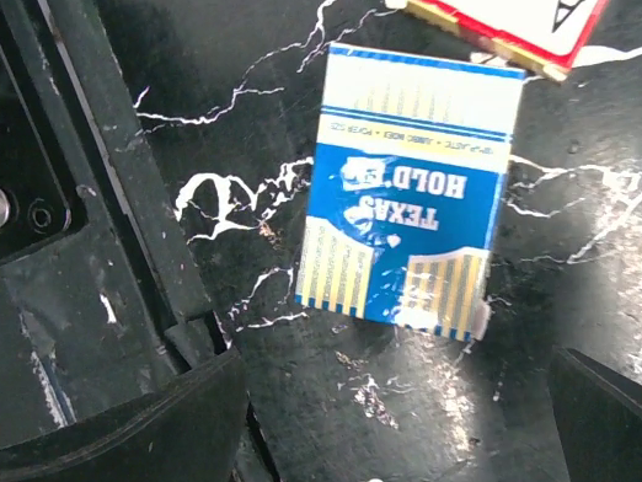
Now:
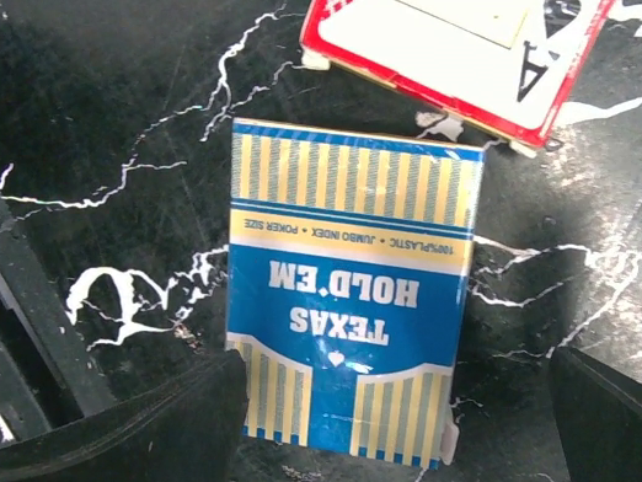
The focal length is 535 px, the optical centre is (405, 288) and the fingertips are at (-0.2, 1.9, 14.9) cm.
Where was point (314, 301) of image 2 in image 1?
[379, 191]
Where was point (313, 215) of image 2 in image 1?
[385, 120]
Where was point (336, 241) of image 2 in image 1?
[402, 142]
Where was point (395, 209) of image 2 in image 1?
[450, 116]
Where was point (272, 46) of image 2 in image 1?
out of view
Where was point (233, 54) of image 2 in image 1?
[329, 3]
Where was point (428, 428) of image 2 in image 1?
[464, 304]
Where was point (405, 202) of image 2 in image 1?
[459, 110]
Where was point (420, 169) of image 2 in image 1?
[473, 84]
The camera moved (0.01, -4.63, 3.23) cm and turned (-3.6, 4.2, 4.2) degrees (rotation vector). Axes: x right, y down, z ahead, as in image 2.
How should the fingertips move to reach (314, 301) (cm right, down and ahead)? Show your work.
In image 1: (379, 191)
Lens distortion: small
Without the rotation = (379, 191) rotated by (3.6, -4.2, -4.2) degrees = (330, 159)
Disparity in y = 159 − 301 = -142 px
Pixels from centre = 159 − 288 = -129 px
Depth = (focal length × move down − pixels from centre × move ahead) ÷ disparity = (535 × (-4.63) − (-129) × 3.23) ÷ (-142) = (-2477.05 − (-416.67)) ÷ (-142) = -2060.38 ÷ (-142) = 14.5 cm
Right of the camera = (x − centre x) × depth ÷ focal length = (314 − 405) × 14.5 ÷ 535 = -2.5 cm
Down from the camera = (y − centre y) × depth ÷ focal length = (301 − 288) × 14.5 ÷ 535 = 0.4 cm
From the fingertips = (right, down, depth) − fingertips = (-2.5, 0.4, 14.5) − (-0.2, 1.9, 14.9) = (-2.3, -1.5, -0.4) cm
Between the fingers? maybe
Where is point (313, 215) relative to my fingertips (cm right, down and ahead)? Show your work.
In image 1: (385, 120)
Lens distortion: small
Without the rotation = (385, 120) rotated by (3.6, -4.2, -4.2) degrees = (331, 85)
Disparity in y = 85 − 215 = -130 px
Pixels from centre = 85 − 288 = -203 px
Depth = (focal length × move down − pixels from centre × move ahead) ÷ disparity = (535 × (-4.63) − (-203) × 3.23) ÷ (-130) = (-2477.05 − (-655.69)) ÷ (-130) = -1821.36 ÷ (-130) = 14.0 cm
Right of the camera = (x − centre x) × depth ÷ focal length = (313 − 405) × 14.0 ÷ 535 = -2.4 cm
Down from the camera = (y − centre y) × depth ÷ focal length = (215 − 288) × 14.0 ÷ 535 = -1.9 cm
From the fingertips = (right, down, depth) − fingertips = (-2.4, -1.9, 14.0) − (-0.2, 1.9, 14.9) = (-2.2, -3.8, -0.9) cm
Between the fingers? no
